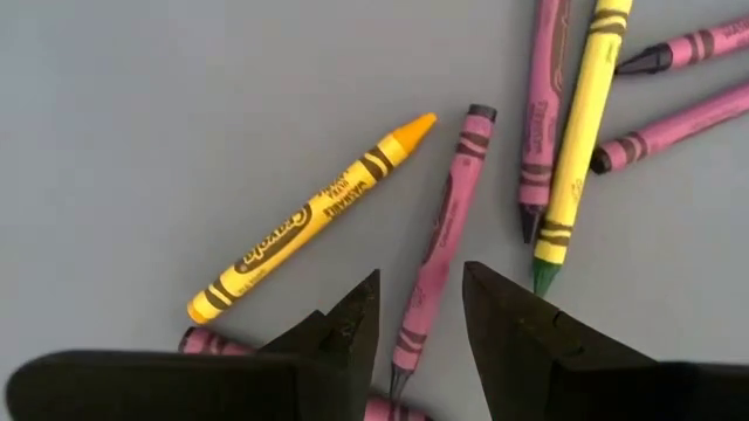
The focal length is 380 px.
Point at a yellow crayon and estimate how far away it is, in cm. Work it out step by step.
Location: (386, 156)
Edges: (192, 317), (435, 115)
Span in the image = √((435 − 192)² + (317 − 115)²) = 316 px
Real span ≈ 9.4 cm
Depth = focal length × real span ÷ span in the image = 380 × 9.4 ÷ 316 = 11.3 cm
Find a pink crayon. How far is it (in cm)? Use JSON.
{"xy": [640, 144], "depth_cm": 11.0}
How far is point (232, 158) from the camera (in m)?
0.115
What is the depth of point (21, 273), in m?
0.119
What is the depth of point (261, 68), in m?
0.112
